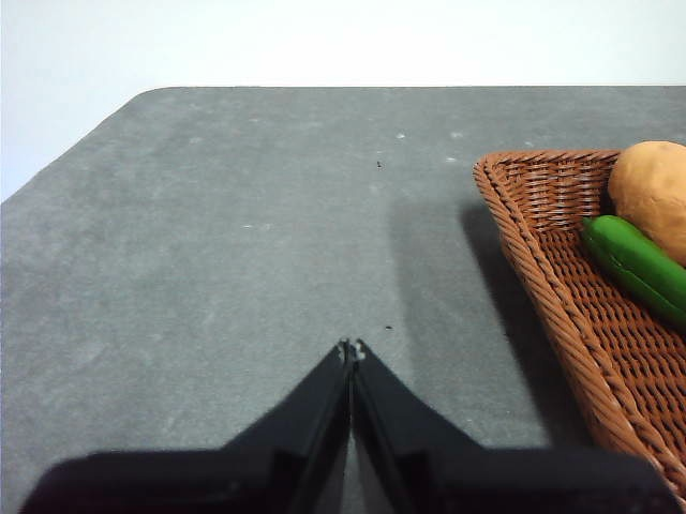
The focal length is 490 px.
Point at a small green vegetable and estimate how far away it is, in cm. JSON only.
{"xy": [638, 262], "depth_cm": 29.9}
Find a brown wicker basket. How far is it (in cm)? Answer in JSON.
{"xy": [547, 278], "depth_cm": 24.0}
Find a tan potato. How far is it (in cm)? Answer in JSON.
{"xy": [656, 193], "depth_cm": 31.3}
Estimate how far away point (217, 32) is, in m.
0.69
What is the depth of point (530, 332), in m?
0.30
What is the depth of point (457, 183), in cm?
46.6
